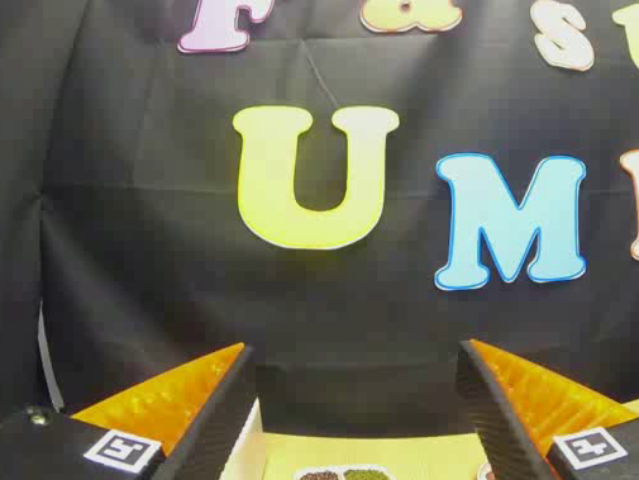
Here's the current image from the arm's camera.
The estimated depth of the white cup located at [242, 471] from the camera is 412 millimetres.
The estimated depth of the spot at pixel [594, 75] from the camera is 703 millimetres.
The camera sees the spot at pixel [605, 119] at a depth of 699 millimetres.
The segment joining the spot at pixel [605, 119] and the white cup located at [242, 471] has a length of 967 millimetres.
